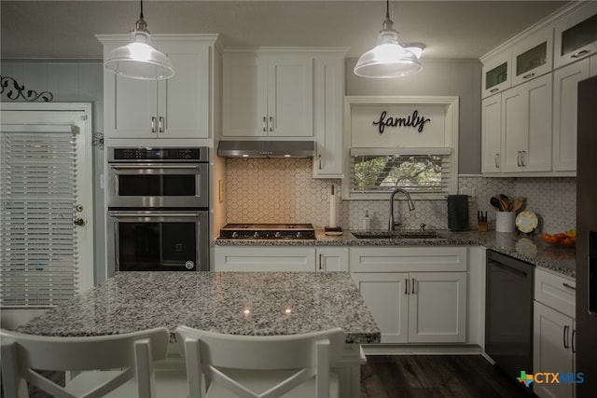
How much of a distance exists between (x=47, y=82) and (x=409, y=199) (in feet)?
11.5

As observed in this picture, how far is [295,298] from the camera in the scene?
147cm

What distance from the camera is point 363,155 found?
3508 millimetres

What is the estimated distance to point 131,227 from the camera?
2900mm

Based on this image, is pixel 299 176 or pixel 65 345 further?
pixel 299 176

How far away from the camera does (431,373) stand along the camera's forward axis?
8.85 ft

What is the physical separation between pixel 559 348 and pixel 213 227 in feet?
7.66

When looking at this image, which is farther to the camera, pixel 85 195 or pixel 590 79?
pixel 85 195

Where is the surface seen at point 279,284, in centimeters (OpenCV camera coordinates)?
(-9, 38, 168)

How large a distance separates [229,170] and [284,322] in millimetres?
2444

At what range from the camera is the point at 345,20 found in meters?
2.66

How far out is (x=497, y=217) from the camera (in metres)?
3.39

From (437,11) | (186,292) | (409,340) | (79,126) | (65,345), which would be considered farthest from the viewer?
(79,126)

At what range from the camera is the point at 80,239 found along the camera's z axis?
3.50 meters

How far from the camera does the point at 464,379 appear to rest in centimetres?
259

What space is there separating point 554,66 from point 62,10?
3.31 m

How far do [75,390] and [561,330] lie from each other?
2.27 metres

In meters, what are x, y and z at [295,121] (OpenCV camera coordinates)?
(-0.03, -0.65, 3.18)

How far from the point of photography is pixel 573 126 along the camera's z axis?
7.78ft

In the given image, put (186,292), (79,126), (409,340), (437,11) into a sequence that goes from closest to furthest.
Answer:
1. (186,292)
2. (437,11)
3. (409,340)
4. (79,126)

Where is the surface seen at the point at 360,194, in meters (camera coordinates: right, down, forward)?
(0.58, -0.04, 3.54)

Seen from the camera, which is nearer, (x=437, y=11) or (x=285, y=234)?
(x=437, y=11)

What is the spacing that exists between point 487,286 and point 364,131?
169 cm
